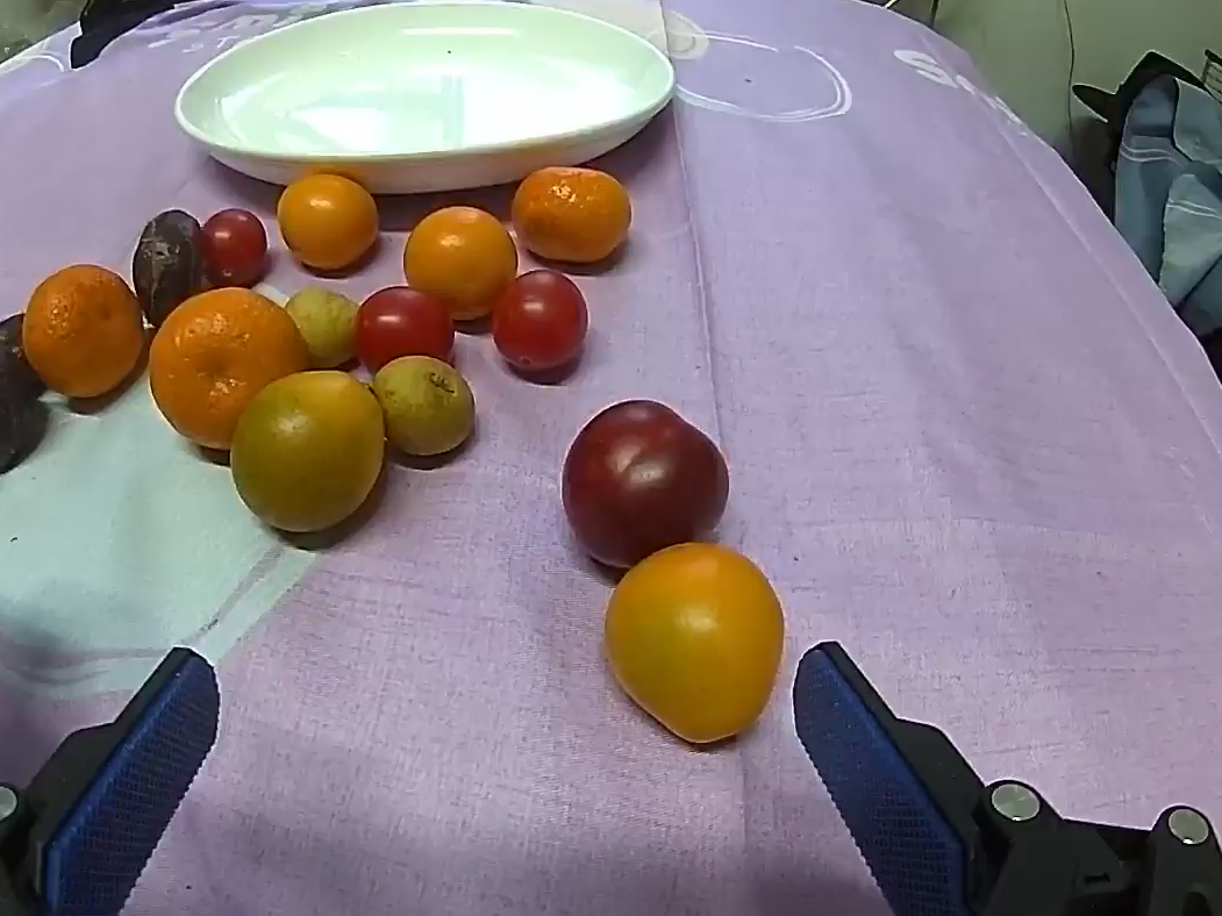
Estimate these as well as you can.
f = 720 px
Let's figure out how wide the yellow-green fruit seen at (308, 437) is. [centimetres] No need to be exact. 4 cm
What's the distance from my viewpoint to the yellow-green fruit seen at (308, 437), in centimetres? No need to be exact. 16 cm
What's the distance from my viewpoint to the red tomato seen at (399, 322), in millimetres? 199 mm
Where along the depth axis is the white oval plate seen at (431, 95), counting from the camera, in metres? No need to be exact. 0.36 m
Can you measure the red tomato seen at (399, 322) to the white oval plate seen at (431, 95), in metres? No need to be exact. 0.22 m
